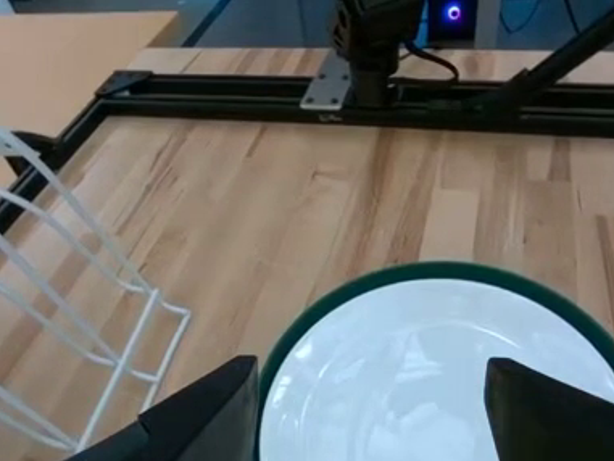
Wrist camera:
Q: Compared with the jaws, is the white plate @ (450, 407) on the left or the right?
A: The white plate @ (450, 407) is positioned to the gripper's right.
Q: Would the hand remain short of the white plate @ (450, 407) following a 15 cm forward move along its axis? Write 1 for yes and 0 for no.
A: 1
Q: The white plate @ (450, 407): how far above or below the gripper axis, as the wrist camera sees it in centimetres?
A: To line the gripper up with the white plate @ (450, 407) in its own frame, it must move 14.2 cm down.
